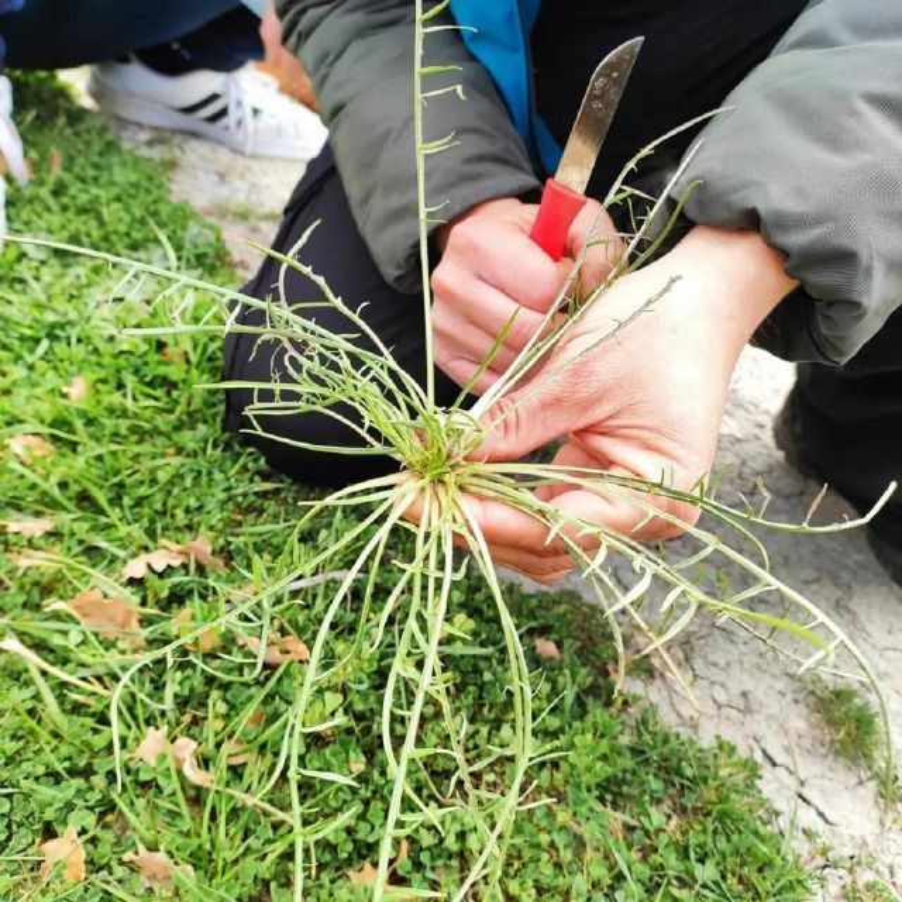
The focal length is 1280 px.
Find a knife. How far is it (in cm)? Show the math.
Pixel: (584, 148)
Edge pixels: (544, 250), (634, 38)
Size in pixels = √((634 - 544)² + (250 - 38)²) = 230 px
Real size ≈ 12.6 cm
Depth = focal length × real size / size in pixels = 1280 × 12.6 / 230 = 70.1 cm
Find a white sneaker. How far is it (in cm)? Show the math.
Pixel: (212, 106)
Edge pixels: (90, 78), (324, 134)
Size in pixels = √((324 - 90)² + (134 - 78)²) = 241 px
Real size ≈ 23.8 cm
Depth = focal length × real size / size in pixels = 1280 × 23.8 / 241 = 126.4 cm
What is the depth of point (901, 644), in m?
0.919
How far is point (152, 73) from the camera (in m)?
1.239
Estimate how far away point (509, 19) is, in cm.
84.2
